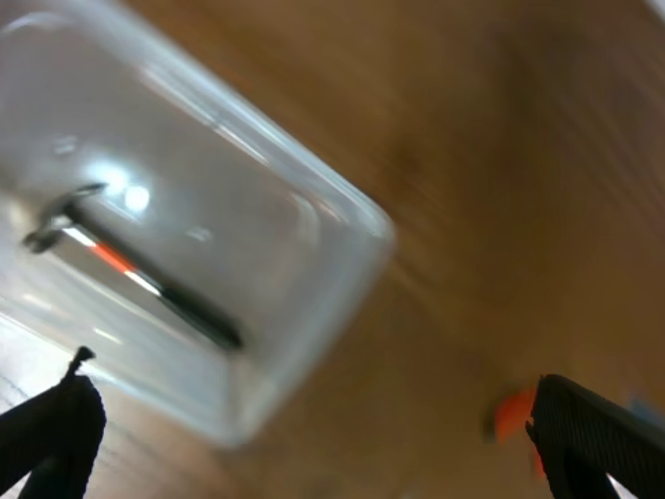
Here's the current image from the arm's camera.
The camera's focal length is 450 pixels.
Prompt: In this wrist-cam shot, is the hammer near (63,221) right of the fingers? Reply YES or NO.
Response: NO

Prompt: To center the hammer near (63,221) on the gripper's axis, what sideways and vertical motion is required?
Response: Go 19.6cm to the left and 5.5cm down.

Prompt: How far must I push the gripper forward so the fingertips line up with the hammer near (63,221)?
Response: Looks like 25.2cm.

